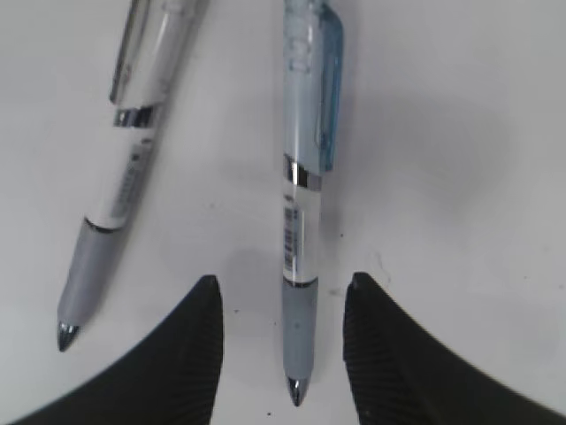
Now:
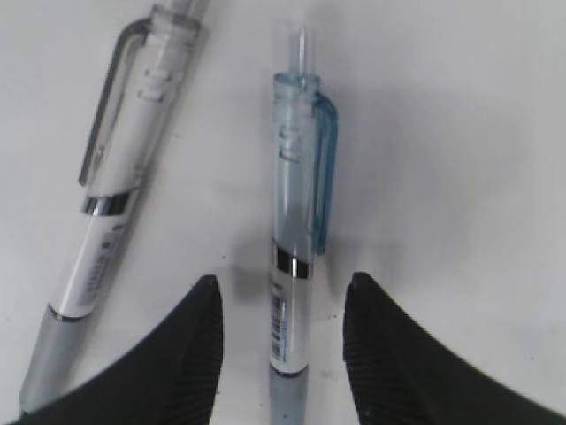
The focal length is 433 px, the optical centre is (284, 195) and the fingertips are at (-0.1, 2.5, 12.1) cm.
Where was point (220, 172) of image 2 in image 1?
[236, 89]
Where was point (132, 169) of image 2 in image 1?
[157, 82]
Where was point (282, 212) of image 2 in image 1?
[292, 123]
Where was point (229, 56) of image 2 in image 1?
out of view
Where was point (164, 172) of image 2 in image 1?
[186, 91]
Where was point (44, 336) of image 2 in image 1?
[81, 247]
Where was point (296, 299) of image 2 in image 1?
[306, 210]
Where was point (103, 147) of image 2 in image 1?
[131, 63]
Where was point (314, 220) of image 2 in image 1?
[322, 135]
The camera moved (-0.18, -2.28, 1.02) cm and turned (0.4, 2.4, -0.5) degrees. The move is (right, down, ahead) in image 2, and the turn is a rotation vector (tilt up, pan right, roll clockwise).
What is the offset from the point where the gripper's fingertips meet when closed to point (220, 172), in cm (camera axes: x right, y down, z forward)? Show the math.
Same point in image 1: (236, 89)
Lens distortion: small
Corrected for the turn = (236, 89) rotated by (-0.4, -2.4, 0.5) degrees = (219, 91)
Shift in y = 91 − 172 = -81 px
Pixels from centre = 91 − 195 = -104 px
Depth = (focal length × move down − pixels from centre × move ahead) / shift = (433 × (-2.28) − (-104) × 1.02) / (-81) = (-987.24 − (-106.08)) / (-81) = -881.16 / (-81) = 10.9 cm
Right of the camera = (x − centre x) × depth / focal length = (220 − 284) × 10.9 / 433 = -1.6 cm
Down from the camera = (y − centre y) × depth / focal length = (172 − 195) × 10.9 / 433 = -0.6 cm
Offset = (right, down, depth) − fingertips = (-1.6, -0.6, 10.9) − (-0.1, 2.5, 12.1) = (-1.5, -3.1, -1.2) cm
Between the fingers? no
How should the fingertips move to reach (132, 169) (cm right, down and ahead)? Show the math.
Same point in image 1: (157, 82)
Lens distortion: small
Corrected for the turn = (157, 82) rotated by (-0.4, -2.4, 0.5) degrees = (138, 83)
Shift in y = 83 − 169 = -86 px
Pixels from centre = 83 − 195 = -112 px
Depth = (focal length × move down − pixels from centre × move ahead) / shift = (433 × (-2.28) − (-112) × 1.02) / (-86) = (-987.24 − (-114.24)) / (-86) = -873 / (-86) = 10.2 cm
Right of the camera = (x − centre x) × depth / focal length = (132 − 284) × 10.2 / 433 = -3.6 cm
Down from the camera = (y − centre y) × depth / focal length = (169 − 195) × 10.2 / 433 = -0.6 cm
Offset = (right, down, depth) − fingertips = (-3.6, -0.6, 10.2) − (-0.1, 2.5, 12.1) = (-3.5, -3.1, -1.9) cm
Between the fingers? no
